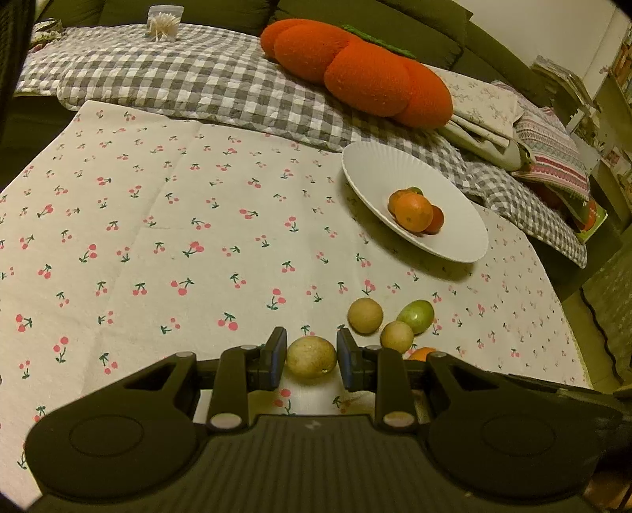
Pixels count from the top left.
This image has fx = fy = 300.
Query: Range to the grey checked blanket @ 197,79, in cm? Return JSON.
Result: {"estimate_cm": 31.8}
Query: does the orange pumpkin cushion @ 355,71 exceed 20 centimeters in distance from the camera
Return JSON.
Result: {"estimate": true}
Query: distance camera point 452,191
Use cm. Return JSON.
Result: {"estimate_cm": 39.0}
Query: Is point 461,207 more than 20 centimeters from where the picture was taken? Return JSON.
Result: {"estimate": true}
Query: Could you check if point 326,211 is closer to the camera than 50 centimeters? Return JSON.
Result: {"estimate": true}
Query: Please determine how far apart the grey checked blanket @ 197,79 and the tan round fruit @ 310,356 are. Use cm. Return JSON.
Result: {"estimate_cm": 37.6}
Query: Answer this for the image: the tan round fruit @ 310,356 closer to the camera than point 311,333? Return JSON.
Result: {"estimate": true}
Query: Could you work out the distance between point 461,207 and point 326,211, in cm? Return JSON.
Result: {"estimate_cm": 21.2}
